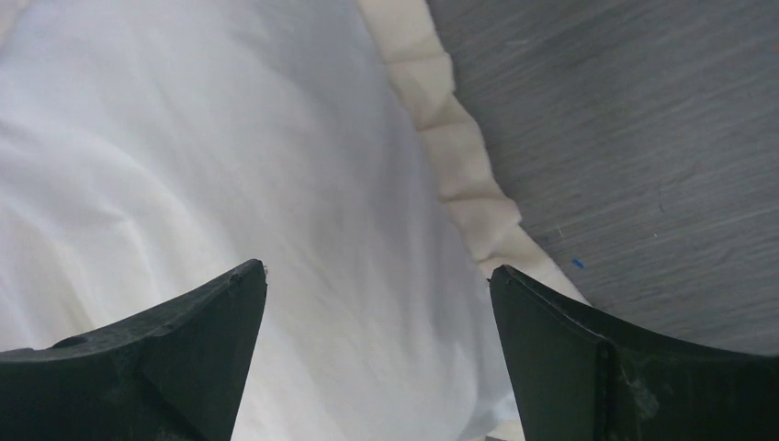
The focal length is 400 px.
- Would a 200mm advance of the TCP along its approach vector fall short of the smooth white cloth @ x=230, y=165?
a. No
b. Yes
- a. No
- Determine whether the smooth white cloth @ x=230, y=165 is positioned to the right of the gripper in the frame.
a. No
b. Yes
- a. No
